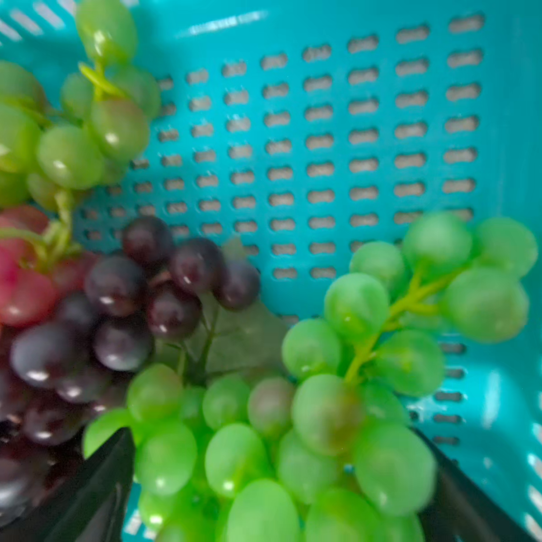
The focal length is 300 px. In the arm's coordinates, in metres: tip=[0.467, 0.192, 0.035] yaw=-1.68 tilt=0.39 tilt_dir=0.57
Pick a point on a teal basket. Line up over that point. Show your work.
Teal basket: pixel (348, 115)
Going straight down, the gripper lands at: (280, 444)
Gap right in the image ≈ 0.015 m
Gap up in the image ≈ 0.099 m
Image right, in the arm's axes = (cos(yaw), sin(yaw)) = (cos(-1.68), sin(-1.68)) = (-0.109, -0.994)
Image up, in the arm's axes = (-sin(yaw), cos(yaw)) = (0.994, -0.109)
Move = gap right · image right + gap up · image up = 0.015 · (-0.109, -0.994) + 0.099 · (0.994, -0.109) = (0.097, -0.026) m
New position = tip + move = (0.467, 0.192) + (0.097, -0.026) = (0.564, 0.166) m
Distance to move = √(0.097² + (-0.026)²) = 0.100 m
Lined up already (within 0.02 m)? 0.100 ≥ 0.02, so no
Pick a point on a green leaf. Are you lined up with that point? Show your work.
Green leaf: pixel (237, 339)
Going straight down, the gripper lands at: (280, 444)
Gap right in the image ≈ -0.025 m
Gap up in the image ≈ 0.020 m
Image right, in the arm's axes = (cos(yaw), sin(yaw)) = (cos(-1.68), sin(-1.68)) = (-0.109, -0.994)
Image up, in the arm's axes = (-sin(yaw), cos(yaw)) = (0.994, -0.109)
Move = gap right · image right + gap up · image up = -0.025 · (-0.109, -0.994) + 0.020 · (0.994, -0.109) = (0.023, 0.023) m
New position = tip + move = (0.467, 0.192) + (0.023, 0.023) = (0.490, 0.215) m
Distance to move = √(0.023² + 0.023²) = 0.033 m
Lined up (within 0.02 m)? 0.033 ≥ 0.02, so no
